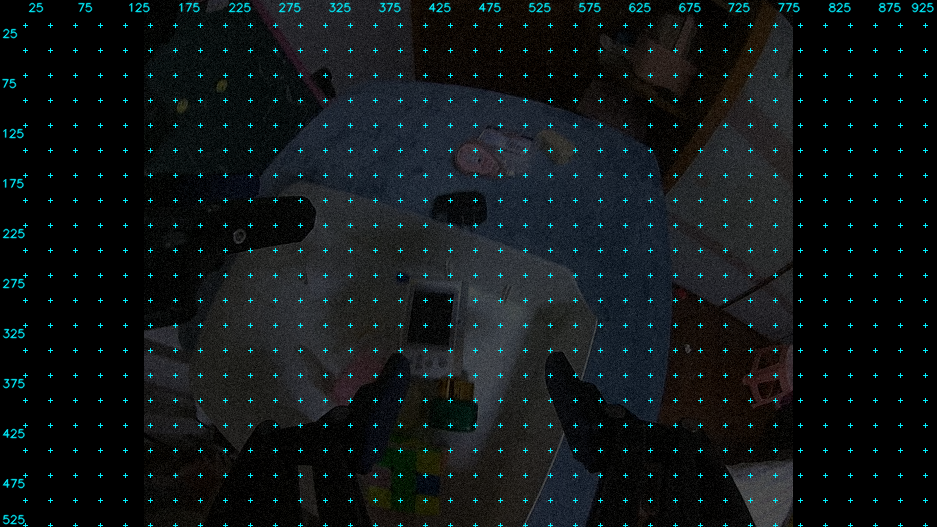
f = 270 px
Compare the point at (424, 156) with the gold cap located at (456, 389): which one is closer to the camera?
The gold cap located at (456, 389).
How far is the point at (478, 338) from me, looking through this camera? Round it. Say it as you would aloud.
Ten inches.
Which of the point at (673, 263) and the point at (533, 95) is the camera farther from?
The point at (533, 95).
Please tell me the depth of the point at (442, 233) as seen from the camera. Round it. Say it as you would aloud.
Eight inches.
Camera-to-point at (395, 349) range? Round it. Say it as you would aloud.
Eight inches.
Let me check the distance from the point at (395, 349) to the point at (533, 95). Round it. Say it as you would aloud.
Fifty-six inches.
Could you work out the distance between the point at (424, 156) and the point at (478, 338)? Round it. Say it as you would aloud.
Ten inches.
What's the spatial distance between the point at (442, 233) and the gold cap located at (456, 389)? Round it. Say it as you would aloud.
Five inches.
